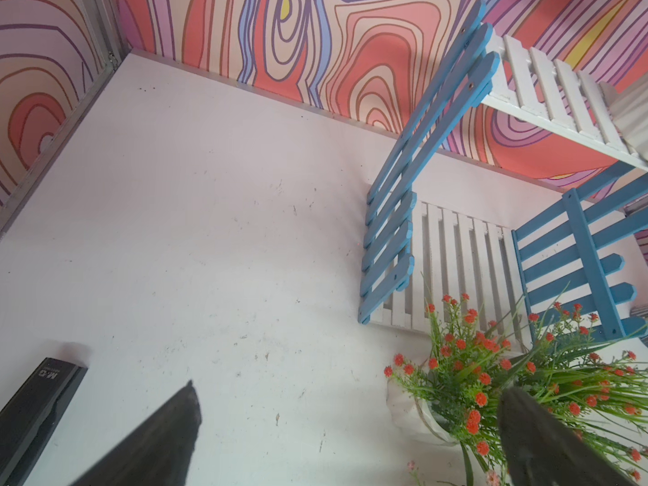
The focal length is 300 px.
Guess how far pixel 472,292 is from the lens. A rough figure will do. Spell it out.
Answer:
Nineteen inches
Which is nearer to the camera, would you say: pixel 296,133 or the black case near 14,429?
Answer:
The black case near 14,429
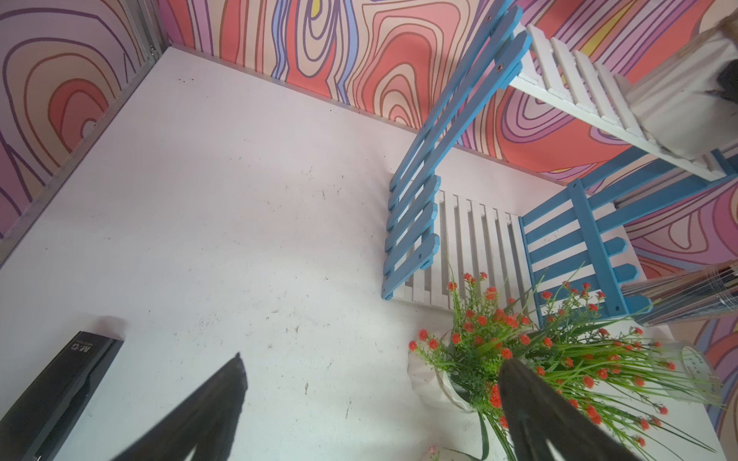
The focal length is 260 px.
Guess how far the red-orange plants near 499,338 is from the lens. A rough figure will do. Spell it out.
Answer:
Nine inches
Which is nearer to the camera, would you say: pixel 432,91 or pixel 83,255?
Answer:
Pixel 83,255
